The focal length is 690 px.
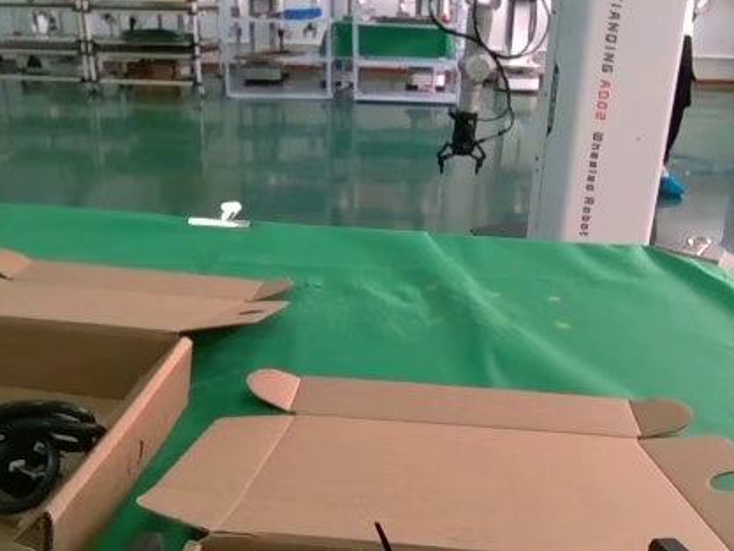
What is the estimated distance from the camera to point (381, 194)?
10.533 feet

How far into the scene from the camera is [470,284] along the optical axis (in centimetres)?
65.4

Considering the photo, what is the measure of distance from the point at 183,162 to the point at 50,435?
3.402 metres

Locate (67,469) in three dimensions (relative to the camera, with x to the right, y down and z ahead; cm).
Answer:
(-16.5, 10.7, 38.4)

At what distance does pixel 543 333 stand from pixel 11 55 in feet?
19.336

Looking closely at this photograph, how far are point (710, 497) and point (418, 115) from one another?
4.407 m

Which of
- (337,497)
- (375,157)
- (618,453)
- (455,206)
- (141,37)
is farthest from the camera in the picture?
(141,37)

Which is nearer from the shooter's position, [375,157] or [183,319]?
[183,319]

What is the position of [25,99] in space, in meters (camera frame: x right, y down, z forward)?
(-2.404, -1.242, 4.879)

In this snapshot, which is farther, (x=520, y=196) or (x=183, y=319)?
(x=520, y=196)

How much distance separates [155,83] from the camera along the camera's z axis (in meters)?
5.094

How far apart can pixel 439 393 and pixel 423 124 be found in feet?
13.613

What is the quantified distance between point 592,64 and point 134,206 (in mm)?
2162

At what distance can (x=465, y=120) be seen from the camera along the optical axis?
1906 mm

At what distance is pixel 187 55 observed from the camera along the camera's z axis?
4.885 meters

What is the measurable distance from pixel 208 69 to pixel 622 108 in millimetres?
4299

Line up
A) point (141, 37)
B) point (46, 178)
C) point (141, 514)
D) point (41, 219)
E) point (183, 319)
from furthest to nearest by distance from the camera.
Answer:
point (141, 37) > point (46, 178) > point (41, 219) > point (183, 319) > point (141, 514)

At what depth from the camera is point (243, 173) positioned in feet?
11.419

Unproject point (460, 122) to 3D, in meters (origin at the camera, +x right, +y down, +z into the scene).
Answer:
(0.260, -0.426, 1.913)

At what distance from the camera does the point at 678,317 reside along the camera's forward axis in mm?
600

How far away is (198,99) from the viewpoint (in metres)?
4.914

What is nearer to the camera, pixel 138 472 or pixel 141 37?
pixel 138 472

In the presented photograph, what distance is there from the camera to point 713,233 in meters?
2.797
